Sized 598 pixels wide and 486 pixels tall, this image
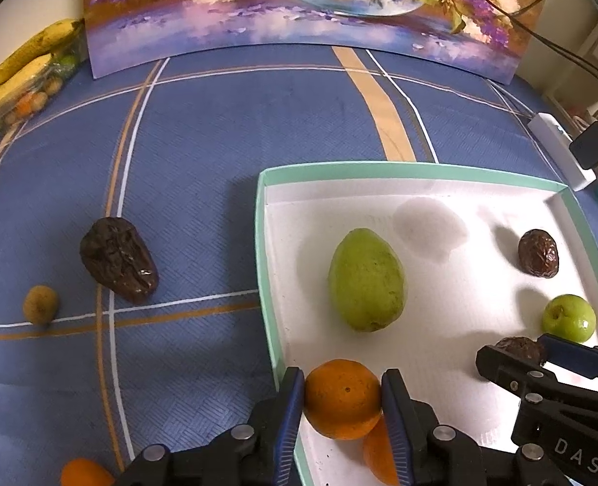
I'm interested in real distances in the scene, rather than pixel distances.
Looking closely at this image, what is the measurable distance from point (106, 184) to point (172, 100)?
3.93 inches

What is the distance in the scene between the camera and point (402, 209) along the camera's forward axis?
0.20 metres

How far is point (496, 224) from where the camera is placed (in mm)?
203

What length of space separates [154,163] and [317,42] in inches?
9.70

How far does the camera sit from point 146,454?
2.29 inches

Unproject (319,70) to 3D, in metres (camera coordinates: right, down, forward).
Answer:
(0.014, -0.179, 0.271)

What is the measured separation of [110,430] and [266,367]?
10.1 cm

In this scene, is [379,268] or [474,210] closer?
[379,268]

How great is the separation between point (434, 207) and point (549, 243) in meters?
0.10

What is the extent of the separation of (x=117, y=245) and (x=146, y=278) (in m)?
0.03

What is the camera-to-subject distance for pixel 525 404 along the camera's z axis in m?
0.07

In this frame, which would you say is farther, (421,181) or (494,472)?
(421,181)

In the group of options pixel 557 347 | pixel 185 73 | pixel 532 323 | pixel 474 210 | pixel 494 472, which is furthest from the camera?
pixel 185 73

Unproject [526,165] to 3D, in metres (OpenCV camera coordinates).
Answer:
(0.241, -0.099, 0.251)

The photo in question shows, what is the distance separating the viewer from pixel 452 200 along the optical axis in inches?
8.14

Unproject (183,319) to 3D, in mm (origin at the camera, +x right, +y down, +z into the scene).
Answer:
(-64, 39, 151)

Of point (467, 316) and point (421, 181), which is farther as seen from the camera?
point (421, 181)

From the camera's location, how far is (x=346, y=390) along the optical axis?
104mm

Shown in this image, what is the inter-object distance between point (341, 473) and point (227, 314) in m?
0.10

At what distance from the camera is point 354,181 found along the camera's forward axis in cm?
18.4

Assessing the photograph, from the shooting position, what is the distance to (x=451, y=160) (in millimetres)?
226

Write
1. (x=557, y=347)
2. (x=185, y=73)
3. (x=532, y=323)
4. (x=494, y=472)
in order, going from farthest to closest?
1. (x=185, y=73)
2. (x=532, y=323)
3. (x=557, y=347)
4. (x=494, y=472)

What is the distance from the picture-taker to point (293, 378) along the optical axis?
10.2cm
